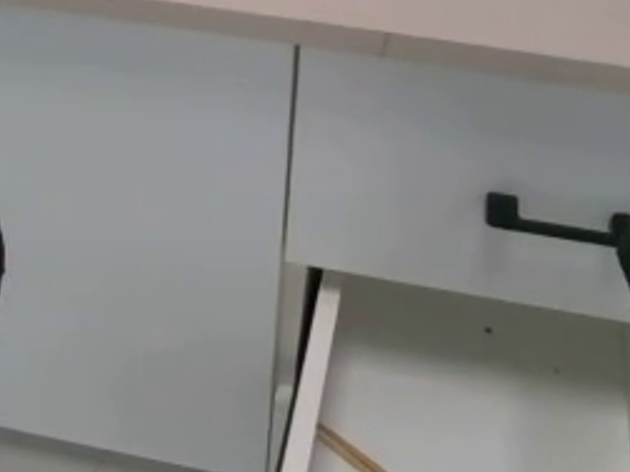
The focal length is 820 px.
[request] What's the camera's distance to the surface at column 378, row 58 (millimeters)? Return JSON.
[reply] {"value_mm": 460}
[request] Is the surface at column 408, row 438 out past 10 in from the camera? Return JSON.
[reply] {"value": true}
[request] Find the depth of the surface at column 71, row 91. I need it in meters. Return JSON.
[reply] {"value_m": 0.514}
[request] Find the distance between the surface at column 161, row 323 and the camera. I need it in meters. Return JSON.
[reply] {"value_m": 0.689}
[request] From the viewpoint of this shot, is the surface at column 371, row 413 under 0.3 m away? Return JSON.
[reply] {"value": false}
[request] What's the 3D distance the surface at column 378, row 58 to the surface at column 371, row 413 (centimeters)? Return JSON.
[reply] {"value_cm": 35.4}
